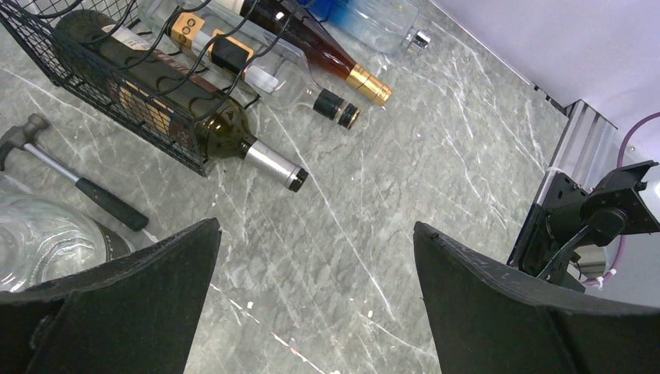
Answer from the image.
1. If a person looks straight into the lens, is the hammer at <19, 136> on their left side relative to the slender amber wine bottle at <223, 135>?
No
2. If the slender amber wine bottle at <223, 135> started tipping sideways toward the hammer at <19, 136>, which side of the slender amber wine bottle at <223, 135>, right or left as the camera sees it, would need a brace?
Left
